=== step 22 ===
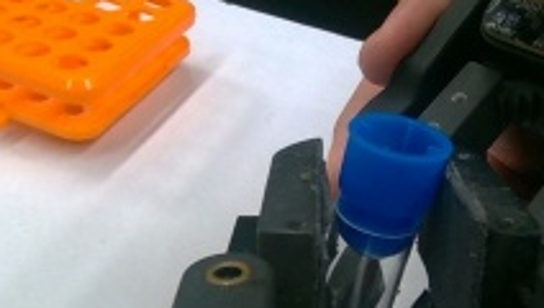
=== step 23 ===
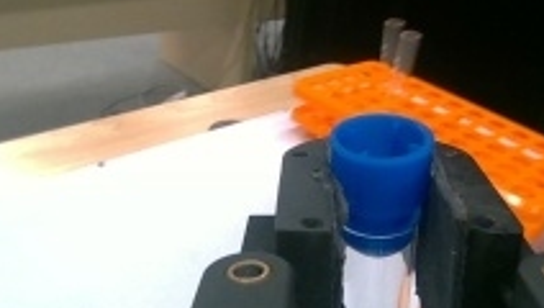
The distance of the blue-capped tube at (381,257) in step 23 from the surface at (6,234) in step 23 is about 318 mm.
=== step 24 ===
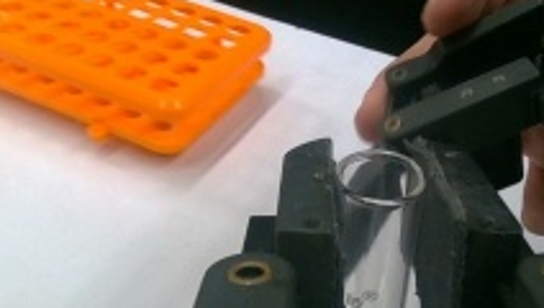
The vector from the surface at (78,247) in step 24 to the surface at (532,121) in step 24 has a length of 227 mm.
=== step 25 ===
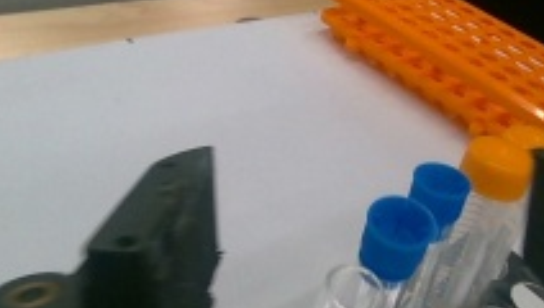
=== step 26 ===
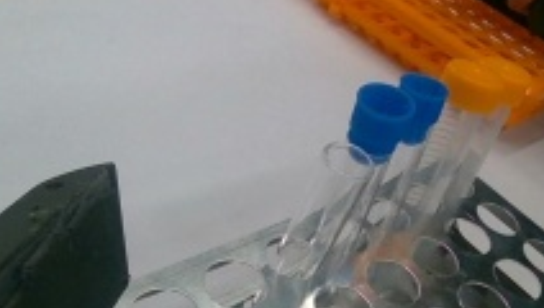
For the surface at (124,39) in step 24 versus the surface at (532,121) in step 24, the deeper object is the surface at (124,39) in step 24.
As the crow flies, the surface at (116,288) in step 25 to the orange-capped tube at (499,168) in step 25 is 122 mm.
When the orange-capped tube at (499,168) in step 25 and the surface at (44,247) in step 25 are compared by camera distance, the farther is the surface at (44,247) in step 25.
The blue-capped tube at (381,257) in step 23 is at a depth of 103 mm.
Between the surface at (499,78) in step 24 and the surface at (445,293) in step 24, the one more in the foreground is the surface at (445,293) in step 24.
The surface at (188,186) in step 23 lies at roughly 427 mm from the camera.
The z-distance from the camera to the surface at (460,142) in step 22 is 133 mm.
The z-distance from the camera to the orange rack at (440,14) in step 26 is 468 mm.
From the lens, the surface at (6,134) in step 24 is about 358 mm away.
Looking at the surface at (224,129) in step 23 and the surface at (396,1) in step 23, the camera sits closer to the surface at (224,129) in step 23.
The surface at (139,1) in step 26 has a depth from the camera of 444 mm.
